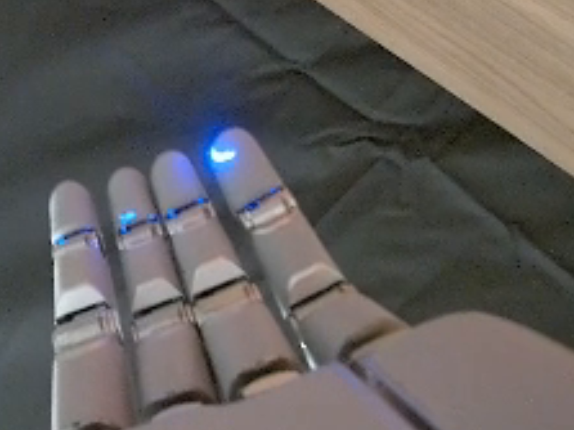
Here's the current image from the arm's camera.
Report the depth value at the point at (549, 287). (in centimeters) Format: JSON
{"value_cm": 58.8}

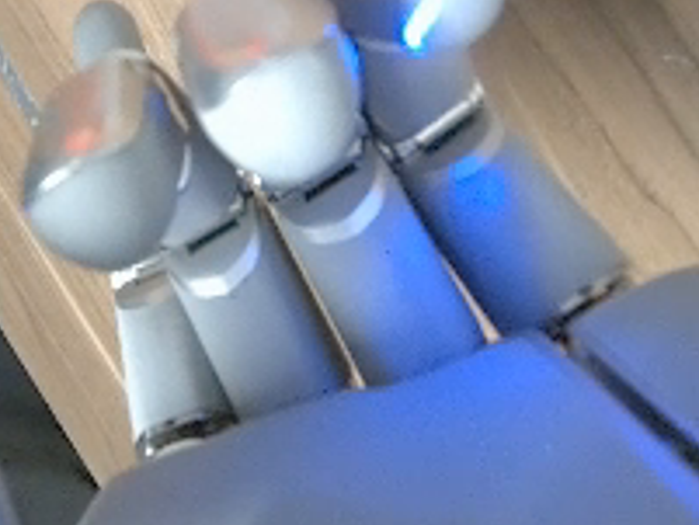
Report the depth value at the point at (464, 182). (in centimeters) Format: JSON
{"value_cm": 10.0}

